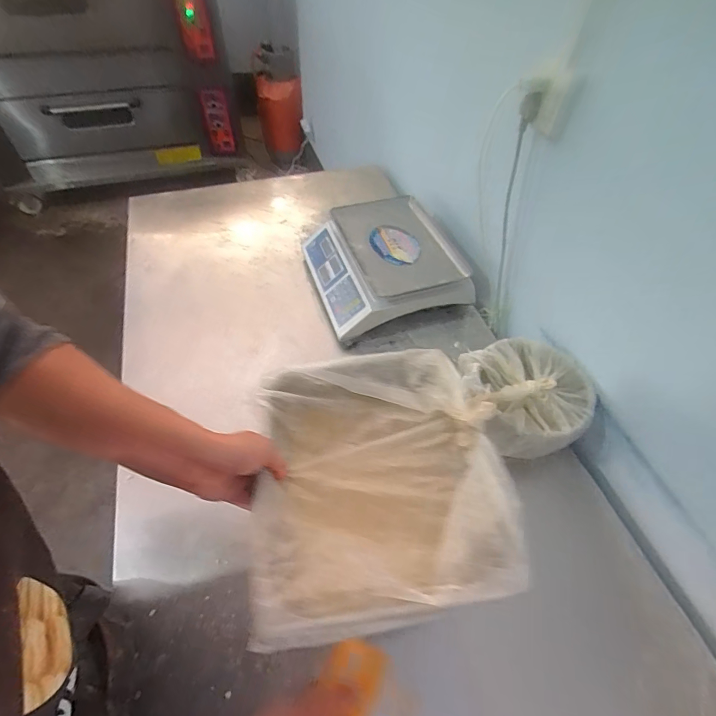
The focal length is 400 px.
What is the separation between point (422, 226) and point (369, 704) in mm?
896

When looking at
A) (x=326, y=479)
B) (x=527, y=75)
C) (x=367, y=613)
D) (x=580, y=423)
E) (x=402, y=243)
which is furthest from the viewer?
(x=402, y=243)

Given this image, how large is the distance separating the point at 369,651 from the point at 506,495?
0.967ft

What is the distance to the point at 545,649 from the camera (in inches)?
23.29

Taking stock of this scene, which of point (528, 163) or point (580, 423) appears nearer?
point (580, 423)

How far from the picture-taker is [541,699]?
0.554m

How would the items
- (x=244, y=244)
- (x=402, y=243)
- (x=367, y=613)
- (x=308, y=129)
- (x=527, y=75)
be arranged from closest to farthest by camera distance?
(x=367, y=613) < (x=527, y=75) < (x=402, y=243) < (x=244, y=244) < (x=308, y=129)

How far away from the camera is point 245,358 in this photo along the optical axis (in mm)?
826

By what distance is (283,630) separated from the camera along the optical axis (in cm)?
35.8

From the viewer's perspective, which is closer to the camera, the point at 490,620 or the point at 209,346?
the point at 490,620

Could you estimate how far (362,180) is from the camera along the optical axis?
1.284 metres

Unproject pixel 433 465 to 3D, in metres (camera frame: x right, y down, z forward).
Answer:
(0.089, 0.127, 0.468)

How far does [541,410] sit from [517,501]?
291mm

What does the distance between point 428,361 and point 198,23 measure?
2483 mm

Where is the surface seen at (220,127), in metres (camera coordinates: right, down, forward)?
(-0.861, -1.437, 2.473)

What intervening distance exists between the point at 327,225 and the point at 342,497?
73.9 centimetres

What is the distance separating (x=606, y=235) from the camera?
33.10 inches

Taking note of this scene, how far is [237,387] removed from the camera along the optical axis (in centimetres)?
78.8

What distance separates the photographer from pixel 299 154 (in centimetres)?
259.4

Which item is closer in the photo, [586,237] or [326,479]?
[326,479]

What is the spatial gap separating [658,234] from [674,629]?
26.49 inches

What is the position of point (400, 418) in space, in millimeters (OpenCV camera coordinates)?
(58, 81, 534)

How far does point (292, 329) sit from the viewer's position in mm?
907
